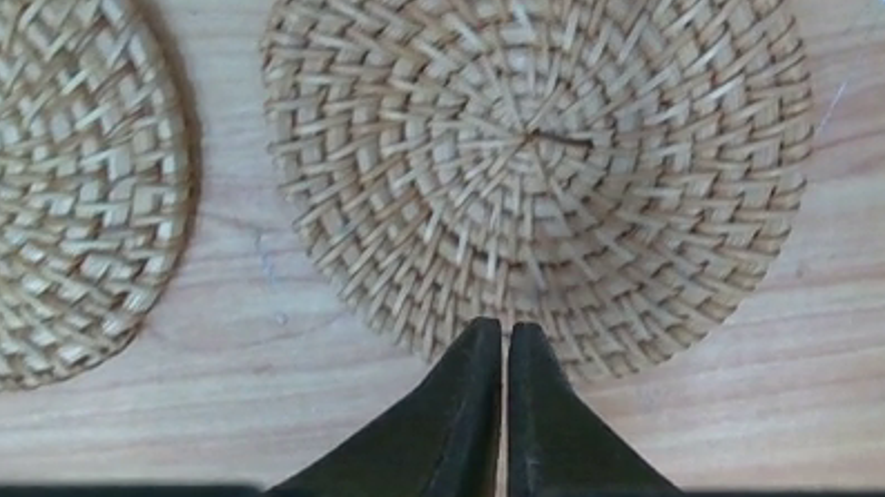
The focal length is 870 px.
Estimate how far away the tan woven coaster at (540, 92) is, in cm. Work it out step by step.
True size ≈ 9.5 cm
Opposite edges: (268, 106), (808, 106)
Apparent size = 808 - 268 = 540 px
Distance from the camera = focal length * true size / apparent size = 870 * 9.5 / 540 = 15.3 cm
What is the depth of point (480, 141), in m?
0.154
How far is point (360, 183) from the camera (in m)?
0.159
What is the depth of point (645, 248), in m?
0.160
